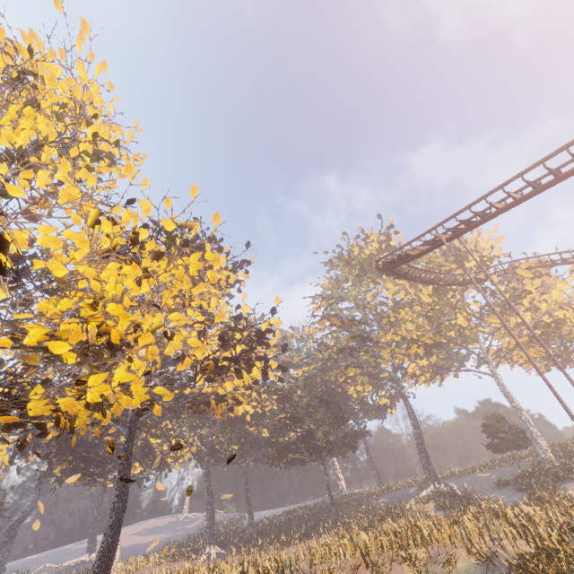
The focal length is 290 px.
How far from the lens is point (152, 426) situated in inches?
1565

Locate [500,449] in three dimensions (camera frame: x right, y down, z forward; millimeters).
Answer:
(25224, 19196, 33844)

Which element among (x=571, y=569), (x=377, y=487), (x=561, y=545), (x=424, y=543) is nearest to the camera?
(x=571, y=569)

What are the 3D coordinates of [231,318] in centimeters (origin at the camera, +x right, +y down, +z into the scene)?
(-1101, 636, 5731)

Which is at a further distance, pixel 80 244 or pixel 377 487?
pixel 377 487

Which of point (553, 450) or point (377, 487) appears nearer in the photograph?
point (553, 450)

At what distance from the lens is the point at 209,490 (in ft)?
136

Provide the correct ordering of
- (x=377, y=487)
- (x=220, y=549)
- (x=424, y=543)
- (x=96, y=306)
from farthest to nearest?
1. (x=377, y=487)
2. (x=220, y=549)
3. (x=424, y=543)
4. (x=96, y=306)

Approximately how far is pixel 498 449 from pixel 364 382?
16979 millimetres

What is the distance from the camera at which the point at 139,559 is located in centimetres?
3944

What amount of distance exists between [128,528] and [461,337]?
310 ft

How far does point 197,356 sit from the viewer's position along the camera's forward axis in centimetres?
2431

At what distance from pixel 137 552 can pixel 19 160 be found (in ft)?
219

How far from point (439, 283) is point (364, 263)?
52.4 ft

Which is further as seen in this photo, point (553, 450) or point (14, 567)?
point (14, 567)

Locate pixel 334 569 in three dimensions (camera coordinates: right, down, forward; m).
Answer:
(2.46, 14.44, 14.69)

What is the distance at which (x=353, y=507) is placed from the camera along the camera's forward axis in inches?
1705

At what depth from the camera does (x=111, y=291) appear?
7.39 metres

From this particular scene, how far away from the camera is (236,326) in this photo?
26828mm

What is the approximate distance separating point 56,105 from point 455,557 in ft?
85.8

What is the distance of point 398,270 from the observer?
29.0m

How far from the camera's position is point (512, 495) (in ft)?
88.7

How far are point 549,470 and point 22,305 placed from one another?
45.3 metres
